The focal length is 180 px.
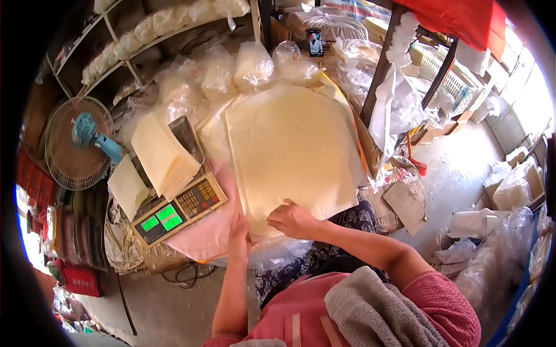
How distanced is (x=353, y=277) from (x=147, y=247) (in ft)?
1.89

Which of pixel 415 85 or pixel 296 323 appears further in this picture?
pixel 415 85

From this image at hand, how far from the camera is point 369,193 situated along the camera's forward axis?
0.91 metres

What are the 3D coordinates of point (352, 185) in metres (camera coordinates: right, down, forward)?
(0.195, 0.026, 0.519)

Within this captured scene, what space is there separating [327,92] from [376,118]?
0.855ft

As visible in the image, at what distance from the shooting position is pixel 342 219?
58.5 cm

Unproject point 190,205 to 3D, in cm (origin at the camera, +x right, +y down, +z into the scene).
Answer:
(-27.4, 8.3, 44.3)

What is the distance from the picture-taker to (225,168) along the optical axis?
0.55m

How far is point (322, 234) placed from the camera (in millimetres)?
353

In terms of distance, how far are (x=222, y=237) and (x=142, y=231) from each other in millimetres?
274

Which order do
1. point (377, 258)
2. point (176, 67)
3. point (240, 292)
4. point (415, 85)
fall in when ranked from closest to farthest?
point (377, 258)
point (240, 292)
point (176, 67)
point (415, 85)

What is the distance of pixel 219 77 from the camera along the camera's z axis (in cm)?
58.7

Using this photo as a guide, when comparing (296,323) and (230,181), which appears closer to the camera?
(296,323)

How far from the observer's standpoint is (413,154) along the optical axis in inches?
52.28

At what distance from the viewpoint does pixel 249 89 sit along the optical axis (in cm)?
63.7

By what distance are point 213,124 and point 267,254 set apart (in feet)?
1.60

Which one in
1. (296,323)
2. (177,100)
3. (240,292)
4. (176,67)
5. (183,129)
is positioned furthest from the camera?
(176,67)

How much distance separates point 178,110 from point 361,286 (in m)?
0.74

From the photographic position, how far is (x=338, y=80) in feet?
2.10

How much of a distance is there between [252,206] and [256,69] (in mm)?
502

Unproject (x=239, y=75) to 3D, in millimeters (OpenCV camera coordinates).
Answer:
(-190, -396, 598)

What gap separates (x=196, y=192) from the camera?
1.464 ft
